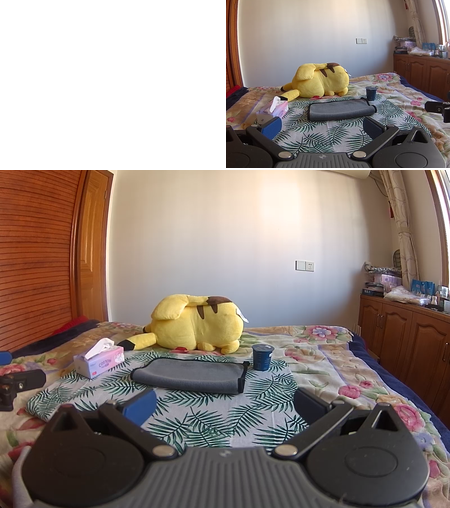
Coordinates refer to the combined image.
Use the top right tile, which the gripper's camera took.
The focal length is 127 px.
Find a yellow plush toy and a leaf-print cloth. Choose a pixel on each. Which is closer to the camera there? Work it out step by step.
Yellow plush toy: at (320, 81), depth ~ 80.0 cm
Leaf-print cloth: at (315, 135), depth ~ 39.7 cm
Depths: 39.7 < 80.0
Closer: leaf-print cloth
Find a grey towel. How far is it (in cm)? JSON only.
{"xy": [341, 110], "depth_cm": 53.8}
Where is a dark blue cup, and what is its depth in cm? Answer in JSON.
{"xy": [371, 92], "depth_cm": 62.9}
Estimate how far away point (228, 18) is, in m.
0.668
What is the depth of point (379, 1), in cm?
154.3
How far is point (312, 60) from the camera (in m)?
1.763
